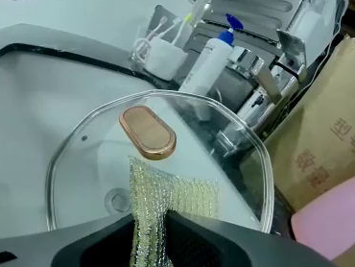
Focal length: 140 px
Question: Edge to edge, how wide is the knob seen at (148, 132)?
Answer: 4 centimeters.

Question: How far away does the knob seen at (148, 132) sit from the point where this was shot?
Answer: 13 centimeters.

